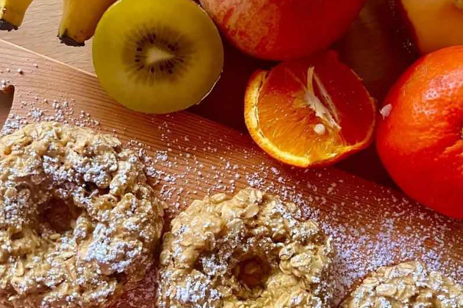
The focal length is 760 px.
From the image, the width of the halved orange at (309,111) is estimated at 58 millimetres.
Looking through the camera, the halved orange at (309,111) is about 336 millimetres away.
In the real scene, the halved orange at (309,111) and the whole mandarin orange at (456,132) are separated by 64 millimetres, point to point.
